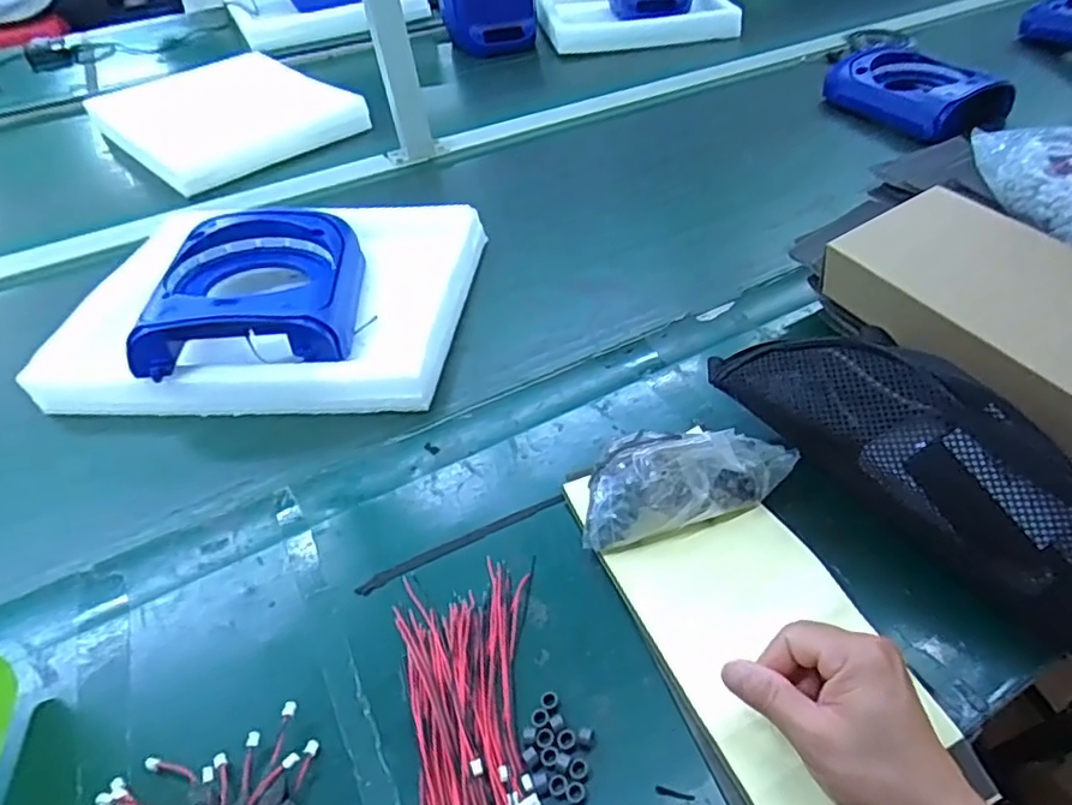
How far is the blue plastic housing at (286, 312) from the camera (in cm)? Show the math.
Edges: (129, 334), (359, 309)
Physical span ≈ 22.0 cm
Span in the image = sqrt((359 - 129)^2 + (334 - 309)^2) = 231 px
Focal length ≈ 670 px
Depth = focal length * physical span / span in the image = 670 * 22.0 / 231 = 63.8 cm
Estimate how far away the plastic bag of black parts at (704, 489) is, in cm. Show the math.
Edges: (583, 523), (799, 455)
Physical span ≈ 16.2 cm
Span in the image = sqrt((799 - 583)^2 + (523 - 455)^2) = 226 px
Depth = focal length * physical span / span in the image = 670 * 16.2 / 226 = 48.0 cm
